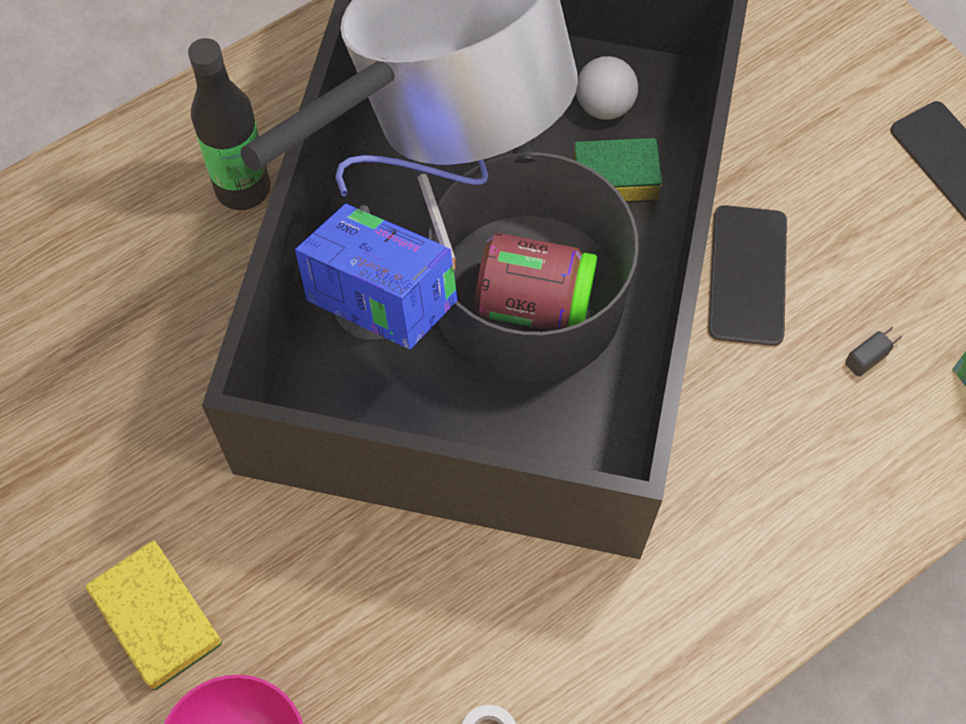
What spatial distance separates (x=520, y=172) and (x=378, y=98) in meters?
0.189

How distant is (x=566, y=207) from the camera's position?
142.6 cm

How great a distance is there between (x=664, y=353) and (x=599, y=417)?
9.0cm

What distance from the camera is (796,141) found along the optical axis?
4.939 ft

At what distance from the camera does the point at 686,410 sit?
1371 mm

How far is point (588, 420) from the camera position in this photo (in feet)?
4.471

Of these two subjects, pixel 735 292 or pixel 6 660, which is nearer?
pixel 6 660

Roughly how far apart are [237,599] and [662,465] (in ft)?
1.384

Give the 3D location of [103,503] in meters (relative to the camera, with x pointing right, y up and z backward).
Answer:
(-0.364, -0.136, -1.326)

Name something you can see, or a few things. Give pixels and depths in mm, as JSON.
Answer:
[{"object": "ball", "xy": [607, 88], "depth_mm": 1457}, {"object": "jar", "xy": [534, 282], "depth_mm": 1331}]

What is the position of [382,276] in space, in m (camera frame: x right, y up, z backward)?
(-0.088, 0.075, -1.214)

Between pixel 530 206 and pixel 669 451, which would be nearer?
pixel 669 451

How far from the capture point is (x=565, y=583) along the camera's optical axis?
4.252 ft

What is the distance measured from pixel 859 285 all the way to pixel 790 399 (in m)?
0.153

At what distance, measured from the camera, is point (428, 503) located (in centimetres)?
129.0

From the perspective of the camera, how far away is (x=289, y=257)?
1334 millimetres

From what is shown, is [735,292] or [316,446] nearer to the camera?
[316,446]

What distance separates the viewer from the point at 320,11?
157.6 centimetres
